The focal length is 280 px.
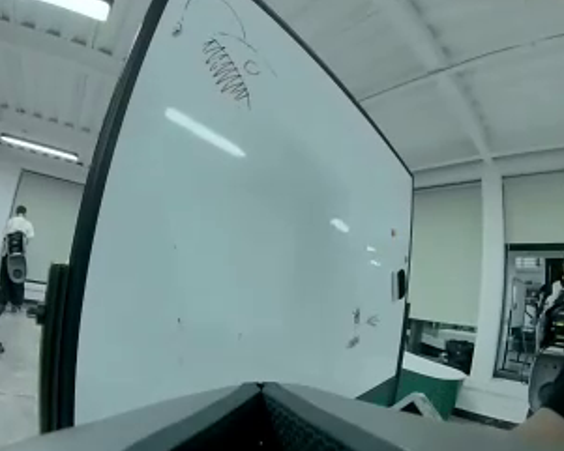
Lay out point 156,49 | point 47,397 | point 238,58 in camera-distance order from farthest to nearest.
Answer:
point 238,58
point 156,49
point 47,397

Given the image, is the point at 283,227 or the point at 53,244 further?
the point at 53,244

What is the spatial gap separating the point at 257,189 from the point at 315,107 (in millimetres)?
290

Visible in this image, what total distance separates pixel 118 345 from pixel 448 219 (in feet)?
11.765

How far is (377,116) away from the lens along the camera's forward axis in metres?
2.717

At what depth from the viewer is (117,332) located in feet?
0.944

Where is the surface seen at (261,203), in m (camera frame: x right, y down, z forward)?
(-0.035, -0.039, 0.484)

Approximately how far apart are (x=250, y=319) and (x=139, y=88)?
383mm

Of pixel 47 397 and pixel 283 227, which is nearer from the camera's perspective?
pixel 47 397

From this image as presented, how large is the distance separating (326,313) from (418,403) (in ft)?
1.338

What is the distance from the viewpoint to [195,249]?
0.380m

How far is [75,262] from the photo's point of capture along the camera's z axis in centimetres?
25.9

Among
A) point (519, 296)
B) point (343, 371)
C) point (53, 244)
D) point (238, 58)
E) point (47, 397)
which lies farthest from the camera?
point (53, 244)

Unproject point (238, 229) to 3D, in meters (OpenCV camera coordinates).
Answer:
(-0.068, 0.005, 0.442)

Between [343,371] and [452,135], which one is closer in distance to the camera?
[343,371]

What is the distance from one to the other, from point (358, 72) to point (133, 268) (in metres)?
2.418

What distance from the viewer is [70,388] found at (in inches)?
9.24

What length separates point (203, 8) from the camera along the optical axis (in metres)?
0.400

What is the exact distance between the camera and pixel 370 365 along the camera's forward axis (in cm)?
84.1

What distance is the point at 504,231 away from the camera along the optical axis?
2.601m

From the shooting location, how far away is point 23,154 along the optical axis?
384.2 centimetres

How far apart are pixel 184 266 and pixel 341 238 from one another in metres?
0.439

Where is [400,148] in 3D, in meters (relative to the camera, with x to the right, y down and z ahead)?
(1.406, -0.924, 3.247)
